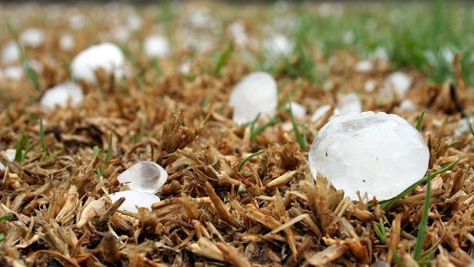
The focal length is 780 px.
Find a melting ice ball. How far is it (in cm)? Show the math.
Pixel: (369, 154)
Edges: (310, 150), (428, 157)
Size in pixels = sqrt((428 - 310)^2 + (157 - 150)^2) = 118 px
Real size ≈ 3.9 cm
Depth = focal length * real size / size in pixels = 780 * 3.9 / 118 = 25.8 cm
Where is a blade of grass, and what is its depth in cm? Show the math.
Pixel: (423, 223)
Edges: (416, 259), (430, 177)
Size in pixels = sqrt((430 - 416)^2 + (259 - 177)^2) = 83 px
Real size ≈ 2.5 cm
Depth = focal length * real size / size in pixels = 780 * 2.5 / 83 = 23.5 cm
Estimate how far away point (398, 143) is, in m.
0.254
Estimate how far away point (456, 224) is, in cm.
25.8
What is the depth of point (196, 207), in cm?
26.5
